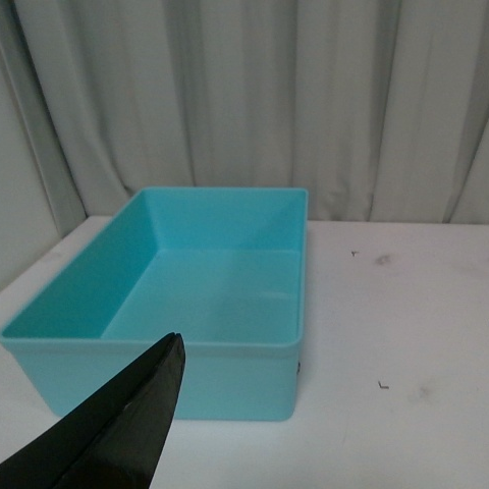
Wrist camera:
Question: What distance is the teal bin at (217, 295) from the camera at? Answer in a sentence.
Answer: The camera's distance to the teal bin comes out to 528 mm.

Question: What lateral offset separates the teal bin from the gripper's fingertips? Answer in a sentence.
Answer: The left-right offset of the teal bin with respect to the end effector is 121 mm left.

